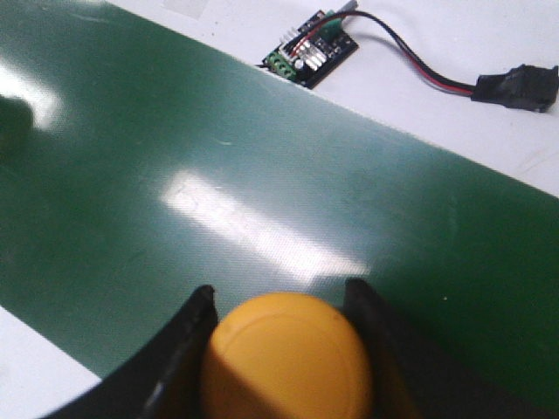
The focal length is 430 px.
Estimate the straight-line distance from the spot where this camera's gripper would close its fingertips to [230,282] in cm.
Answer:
6.1

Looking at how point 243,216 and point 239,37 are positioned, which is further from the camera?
point 239,37

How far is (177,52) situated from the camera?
0.200m

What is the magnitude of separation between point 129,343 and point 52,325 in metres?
0.037

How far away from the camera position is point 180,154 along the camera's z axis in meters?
0.189

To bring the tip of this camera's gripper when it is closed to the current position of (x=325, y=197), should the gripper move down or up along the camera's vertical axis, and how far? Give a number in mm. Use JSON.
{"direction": "up", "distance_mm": 33}

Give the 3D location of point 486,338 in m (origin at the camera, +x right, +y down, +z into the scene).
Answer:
(0.074, 0.049, 0.152)

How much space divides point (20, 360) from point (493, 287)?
0.865 feet

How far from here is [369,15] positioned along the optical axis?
24.2cm

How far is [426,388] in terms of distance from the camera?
0.218 ft

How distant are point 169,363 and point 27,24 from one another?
0.217 meters

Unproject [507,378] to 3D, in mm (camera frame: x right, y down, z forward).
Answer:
(79, 61, 148)

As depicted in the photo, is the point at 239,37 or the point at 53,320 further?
the point at 239,37

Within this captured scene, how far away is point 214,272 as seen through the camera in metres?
0.176

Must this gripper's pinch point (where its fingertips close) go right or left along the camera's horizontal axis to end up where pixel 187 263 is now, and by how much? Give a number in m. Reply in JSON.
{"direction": "left", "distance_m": 0.040}

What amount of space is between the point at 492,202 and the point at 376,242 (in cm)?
4.4

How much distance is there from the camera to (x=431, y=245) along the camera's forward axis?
16.2 cm

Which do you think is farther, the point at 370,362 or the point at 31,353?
the point at 31,353

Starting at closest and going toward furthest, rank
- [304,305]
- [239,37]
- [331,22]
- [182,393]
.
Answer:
1. [182,393]
2. [304,305]
3. [331,22]
4. [239,37]

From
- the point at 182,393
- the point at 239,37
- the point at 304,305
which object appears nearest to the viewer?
the point at 182,393

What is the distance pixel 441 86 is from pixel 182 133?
14.8 centimetres

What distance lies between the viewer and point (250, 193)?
0.589ft

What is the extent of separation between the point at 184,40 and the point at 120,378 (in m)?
0.165

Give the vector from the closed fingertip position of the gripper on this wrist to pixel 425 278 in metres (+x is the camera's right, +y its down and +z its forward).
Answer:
(0.052, -0.003, 0.043)

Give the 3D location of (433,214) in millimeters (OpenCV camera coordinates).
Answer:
(59, 6, 164)

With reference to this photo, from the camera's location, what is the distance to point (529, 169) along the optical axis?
0.748 ft

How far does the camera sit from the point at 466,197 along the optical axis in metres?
0.163
